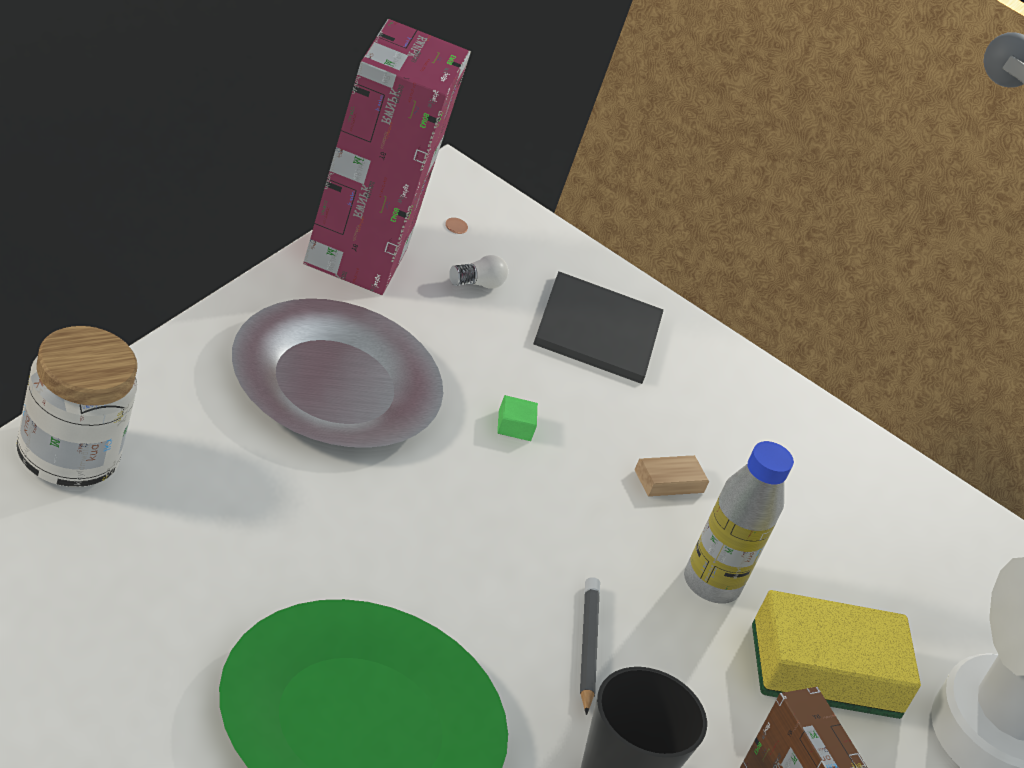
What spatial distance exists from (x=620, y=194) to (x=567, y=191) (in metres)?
0.064

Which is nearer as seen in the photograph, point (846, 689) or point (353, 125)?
point (846, 689)

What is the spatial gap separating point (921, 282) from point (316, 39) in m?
1.534

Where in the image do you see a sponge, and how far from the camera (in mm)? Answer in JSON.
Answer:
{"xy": [836, 653], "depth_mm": 1662}

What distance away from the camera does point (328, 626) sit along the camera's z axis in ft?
5.194

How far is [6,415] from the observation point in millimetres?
2784

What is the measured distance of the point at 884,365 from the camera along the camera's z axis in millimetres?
2298

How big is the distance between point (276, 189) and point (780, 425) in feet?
4.879

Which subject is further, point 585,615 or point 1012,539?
point 1012,539

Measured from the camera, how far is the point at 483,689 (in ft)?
5.171

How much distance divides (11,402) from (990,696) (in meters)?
1.489

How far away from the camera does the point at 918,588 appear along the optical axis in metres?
1.795

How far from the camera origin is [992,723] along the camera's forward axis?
165.8 cm

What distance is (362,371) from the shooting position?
5.888 feet

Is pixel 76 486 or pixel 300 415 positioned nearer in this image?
pixel 76 486

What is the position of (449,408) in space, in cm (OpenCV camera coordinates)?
(-4.8, 1.9, 179.7)

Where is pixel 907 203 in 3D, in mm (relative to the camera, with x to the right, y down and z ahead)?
(369, -168, 2203)

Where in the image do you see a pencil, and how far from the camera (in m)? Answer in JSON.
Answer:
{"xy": [589, 642], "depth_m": 1.642}

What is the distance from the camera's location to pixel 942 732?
1671 mm
